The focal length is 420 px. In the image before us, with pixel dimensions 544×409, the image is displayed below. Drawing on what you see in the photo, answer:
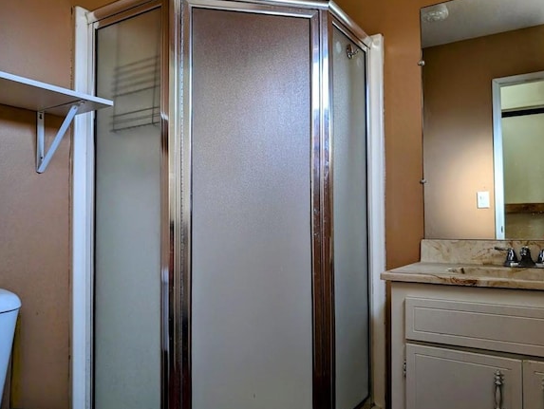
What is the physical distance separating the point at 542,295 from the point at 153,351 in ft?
4.18

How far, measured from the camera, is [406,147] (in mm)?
1967

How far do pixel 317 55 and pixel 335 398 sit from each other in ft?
4.33

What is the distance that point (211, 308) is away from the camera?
1.49m

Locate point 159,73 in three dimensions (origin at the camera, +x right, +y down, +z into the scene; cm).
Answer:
(-40, -47, 153)

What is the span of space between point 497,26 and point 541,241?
94 centimetres

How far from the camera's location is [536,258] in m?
1.69

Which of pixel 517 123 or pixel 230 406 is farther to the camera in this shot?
pixel 517 123

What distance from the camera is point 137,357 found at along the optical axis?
1542mm

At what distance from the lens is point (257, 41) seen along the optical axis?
157cm

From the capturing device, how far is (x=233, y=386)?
1507mm

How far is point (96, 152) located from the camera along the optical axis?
1699 mm

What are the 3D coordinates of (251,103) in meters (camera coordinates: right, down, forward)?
(-0.08, -0.37, 1.55)

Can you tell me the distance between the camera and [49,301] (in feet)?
5.27

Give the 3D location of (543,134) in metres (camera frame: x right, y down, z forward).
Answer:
(1.11, -0.29, 1.73)

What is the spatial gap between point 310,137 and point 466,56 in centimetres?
88

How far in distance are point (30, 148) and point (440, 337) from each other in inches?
62.7

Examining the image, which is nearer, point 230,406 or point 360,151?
point 230,406

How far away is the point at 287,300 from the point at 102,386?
31.7 inches

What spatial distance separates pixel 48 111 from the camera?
5.25ft
